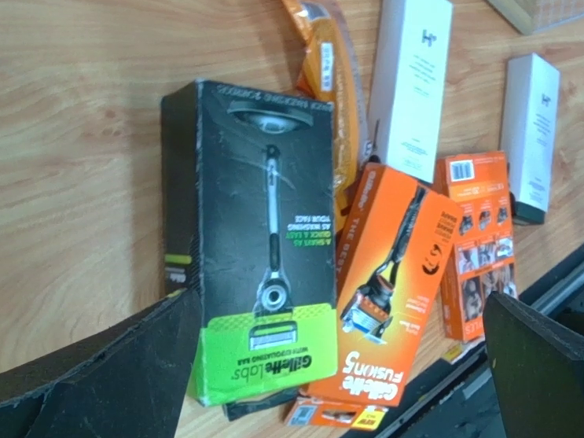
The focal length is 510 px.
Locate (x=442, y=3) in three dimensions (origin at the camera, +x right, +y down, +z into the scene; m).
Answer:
(0.131, -0.188, 0.439)

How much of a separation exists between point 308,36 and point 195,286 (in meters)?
0.186

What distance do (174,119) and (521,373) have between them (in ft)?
0.828

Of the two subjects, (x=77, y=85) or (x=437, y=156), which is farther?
(x=437, y=156)

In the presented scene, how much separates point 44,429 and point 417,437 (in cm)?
44.3

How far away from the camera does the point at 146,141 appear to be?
32.5cm

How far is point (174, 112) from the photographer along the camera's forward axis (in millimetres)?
312

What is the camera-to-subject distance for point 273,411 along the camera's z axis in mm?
371

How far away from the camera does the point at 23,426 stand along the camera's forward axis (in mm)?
70

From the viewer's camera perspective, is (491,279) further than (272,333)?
Yes

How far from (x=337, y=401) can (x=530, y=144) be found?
0.338m

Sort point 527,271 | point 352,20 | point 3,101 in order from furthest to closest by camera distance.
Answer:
1. point 527,271
2. point 352,20
3. point 3,101

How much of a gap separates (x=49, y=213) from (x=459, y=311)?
0.346 metres

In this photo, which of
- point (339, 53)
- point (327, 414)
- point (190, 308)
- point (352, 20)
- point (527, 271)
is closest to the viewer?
point (190, 308)

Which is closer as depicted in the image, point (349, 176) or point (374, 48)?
point (349, 176)

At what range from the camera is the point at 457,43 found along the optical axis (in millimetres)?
506

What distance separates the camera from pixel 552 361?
3.71 inches

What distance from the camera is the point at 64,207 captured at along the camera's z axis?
0.975 feet

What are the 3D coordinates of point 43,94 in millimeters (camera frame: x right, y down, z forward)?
(-134, -67, 294)

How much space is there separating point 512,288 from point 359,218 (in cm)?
23.7

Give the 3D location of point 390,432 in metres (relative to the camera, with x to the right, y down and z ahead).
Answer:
(0.088, 0.192, 0.443)

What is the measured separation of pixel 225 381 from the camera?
0.292 m

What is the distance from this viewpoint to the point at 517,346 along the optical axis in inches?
4.52
